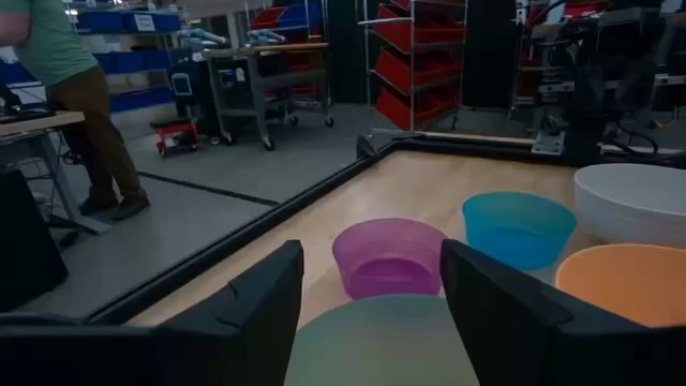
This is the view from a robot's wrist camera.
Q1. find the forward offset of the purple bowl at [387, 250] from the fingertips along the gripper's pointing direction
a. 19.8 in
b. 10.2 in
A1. b

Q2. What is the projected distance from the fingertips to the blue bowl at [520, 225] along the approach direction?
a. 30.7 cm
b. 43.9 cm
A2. a

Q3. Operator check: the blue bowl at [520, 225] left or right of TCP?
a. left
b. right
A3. b

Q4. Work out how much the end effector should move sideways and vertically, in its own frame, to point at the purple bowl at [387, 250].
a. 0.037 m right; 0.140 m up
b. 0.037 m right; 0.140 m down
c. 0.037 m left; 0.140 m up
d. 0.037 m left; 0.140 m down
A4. b

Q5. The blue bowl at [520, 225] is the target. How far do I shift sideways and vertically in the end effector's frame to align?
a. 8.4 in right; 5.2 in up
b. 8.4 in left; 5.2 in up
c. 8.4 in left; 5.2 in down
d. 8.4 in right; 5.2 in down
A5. d

